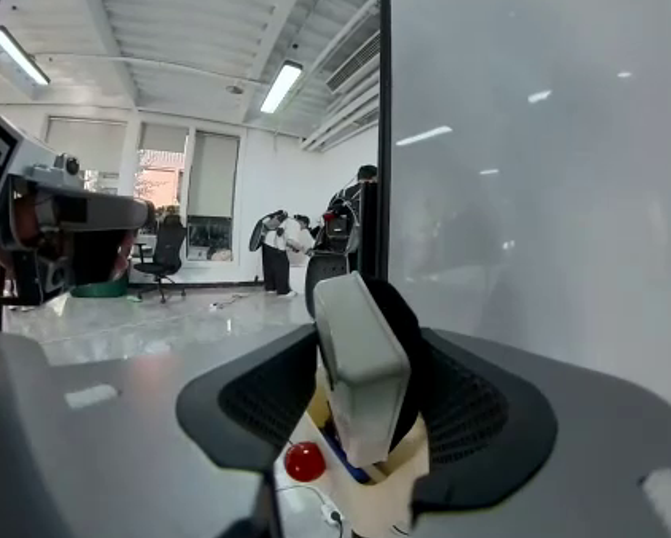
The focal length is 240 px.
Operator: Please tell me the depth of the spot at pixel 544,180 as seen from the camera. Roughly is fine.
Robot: about 4 in
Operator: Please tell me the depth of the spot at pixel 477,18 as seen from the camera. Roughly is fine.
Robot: about 4 in
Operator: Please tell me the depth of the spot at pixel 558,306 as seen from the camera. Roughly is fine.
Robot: about 5 in
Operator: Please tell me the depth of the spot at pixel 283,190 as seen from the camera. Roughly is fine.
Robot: about 169 in
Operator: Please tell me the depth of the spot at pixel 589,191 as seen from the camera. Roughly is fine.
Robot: about 3 in
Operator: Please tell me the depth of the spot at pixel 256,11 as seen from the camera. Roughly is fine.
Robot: about 51 in
